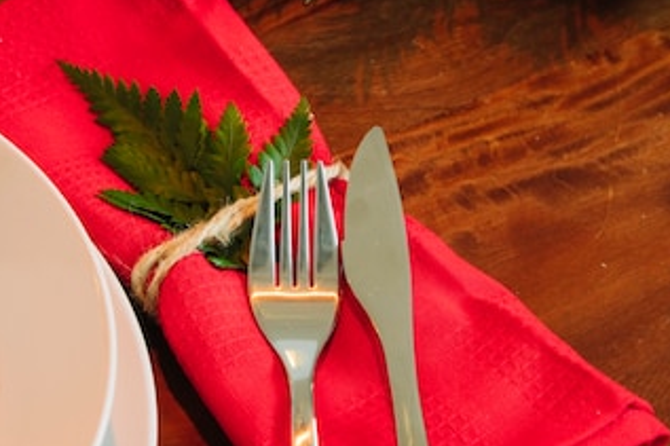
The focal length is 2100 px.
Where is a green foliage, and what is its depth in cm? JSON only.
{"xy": [182, 153], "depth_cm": 63.1}
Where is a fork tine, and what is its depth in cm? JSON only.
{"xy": [326, 237], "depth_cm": 59.9}
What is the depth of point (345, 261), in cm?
59.7
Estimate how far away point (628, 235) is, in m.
0.643
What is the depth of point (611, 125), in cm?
67.5
